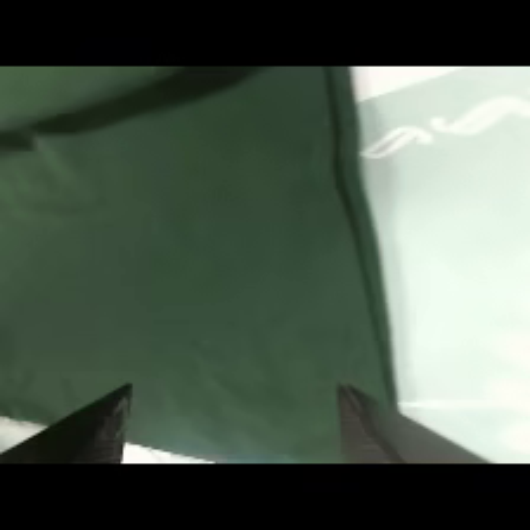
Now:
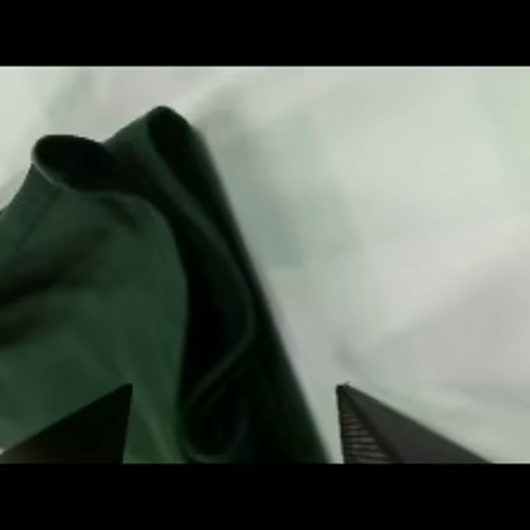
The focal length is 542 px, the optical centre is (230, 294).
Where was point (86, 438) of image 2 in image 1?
on the gripper
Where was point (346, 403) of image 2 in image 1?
on the gripper
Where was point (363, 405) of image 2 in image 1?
on the gripper
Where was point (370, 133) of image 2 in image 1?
out of view
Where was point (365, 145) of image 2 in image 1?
out of view
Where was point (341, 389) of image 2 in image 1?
on the gripper
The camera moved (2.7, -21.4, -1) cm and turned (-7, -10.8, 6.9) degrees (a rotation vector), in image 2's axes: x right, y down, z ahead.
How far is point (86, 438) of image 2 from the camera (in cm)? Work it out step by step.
In image 1: it moves with the camera, so can't triangulate
Depth by eye ≈ 14.8 cm
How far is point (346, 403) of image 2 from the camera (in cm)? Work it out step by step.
In image 1: it moves with the camera, so can't triangulate
Depth by eye ≈ 18.4 cm
